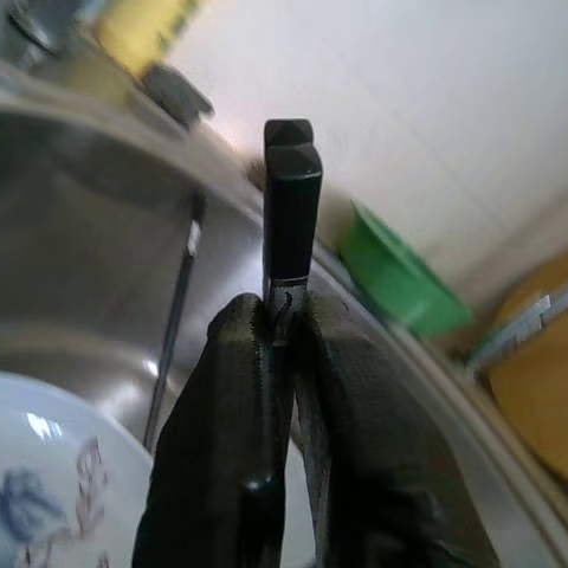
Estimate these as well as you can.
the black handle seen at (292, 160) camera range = 8.1 cm
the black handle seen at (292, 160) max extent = 3.0 cm
